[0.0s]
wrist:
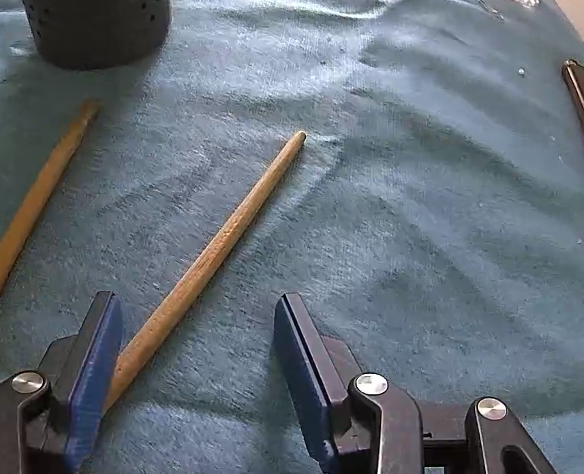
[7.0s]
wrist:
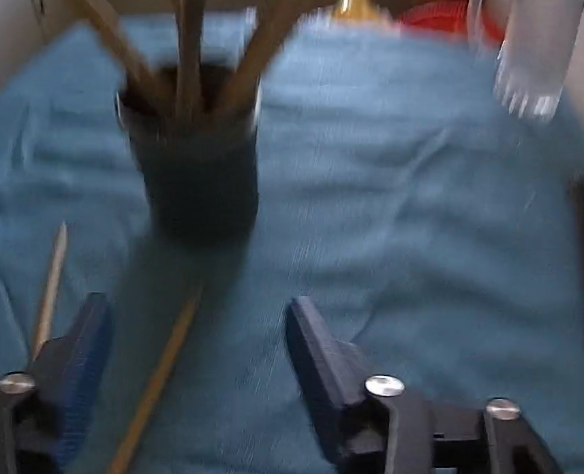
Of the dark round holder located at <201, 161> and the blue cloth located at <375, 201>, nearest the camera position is the dark round holder.
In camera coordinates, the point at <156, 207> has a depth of 10 in.
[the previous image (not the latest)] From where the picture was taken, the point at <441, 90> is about 8 in away.
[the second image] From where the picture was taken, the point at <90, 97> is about 15 in away.
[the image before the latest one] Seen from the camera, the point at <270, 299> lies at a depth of 5 in.
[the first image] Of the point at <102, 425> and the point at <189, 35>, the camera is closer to the point at <102, 425>.
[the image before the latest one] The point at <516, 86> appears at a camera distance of 9 in.
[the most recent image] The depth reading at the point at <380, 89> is 16 in.
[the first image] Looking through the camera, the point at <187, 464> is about 4 in away.
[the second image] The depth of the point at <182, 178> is 9 in.
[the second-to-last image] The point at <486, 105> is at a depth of 8 in.
